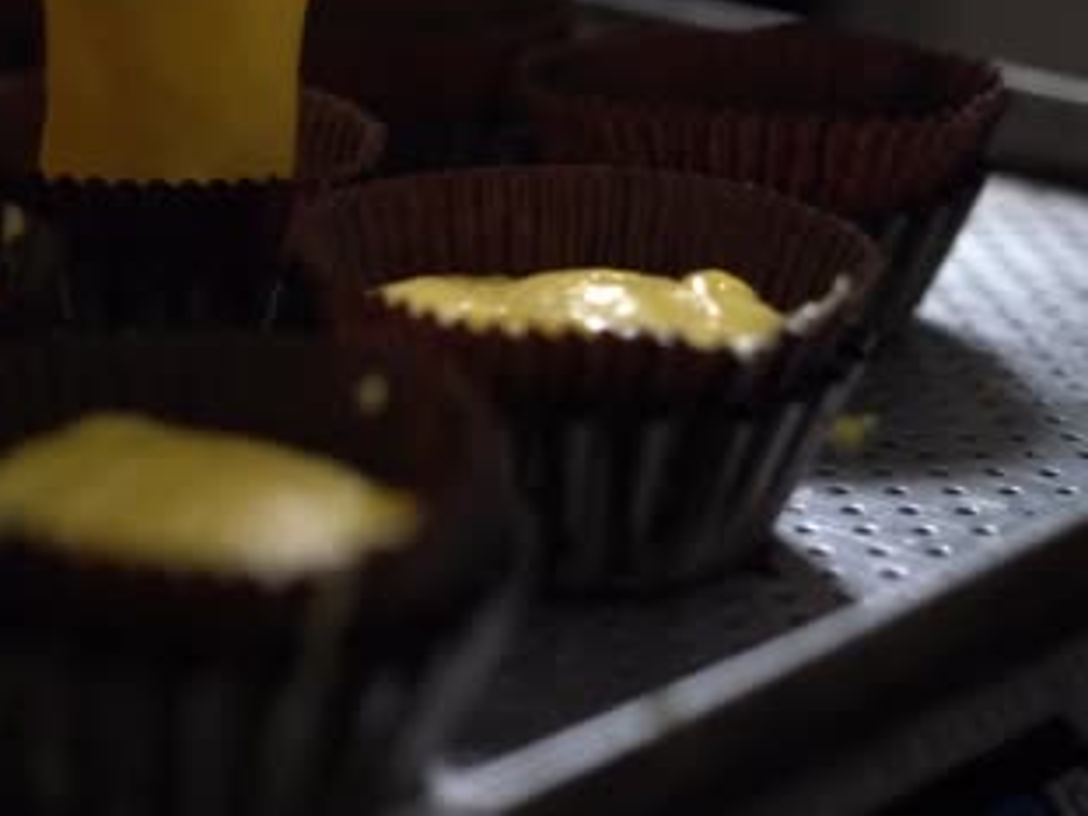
Q1. Find the real distance, not the image one, between the pleated cupcake liner at (596, 239) and pixel (337, 513). A rough figure will do.
A1. 11 cm

Q2. What's the camera depth reading for pixel (1023, 393)? A rough figure will do.
A2. 64 cm

Q3. checking depth order, pixel (432, 551) or the pleated cupcake liner at (596, 239) nearer the camera?
A3. Pixel (432, 551)

Q4. Estimate the camera's range to pixel (194, 415). A rough figure will do.
A4. 54 cm

Q5. Quick sanity check: pixel (337, 513) more than 70 cm out from the camera? Return a boolean.
A5. False

